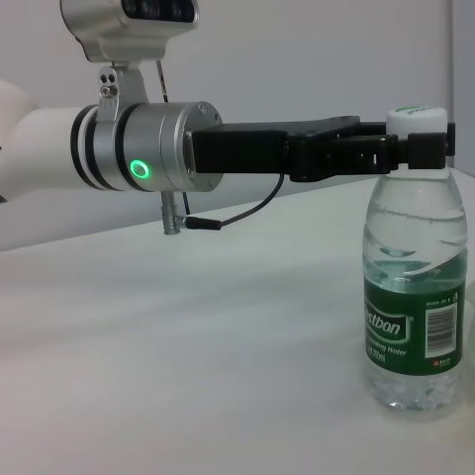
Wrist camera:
[INFO] required jaw opening for the bottle at (416, 230) (cm): 5.5
[INFO] the bottle at (416, 230) z-depth (cm): 32.0
